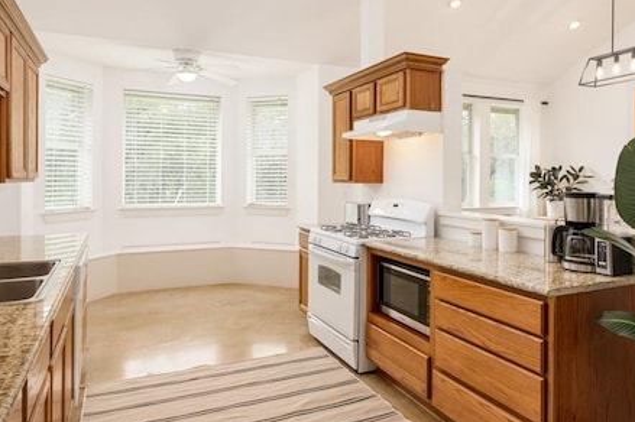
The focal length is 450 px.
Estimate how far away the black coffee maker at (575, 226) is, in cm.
217.6
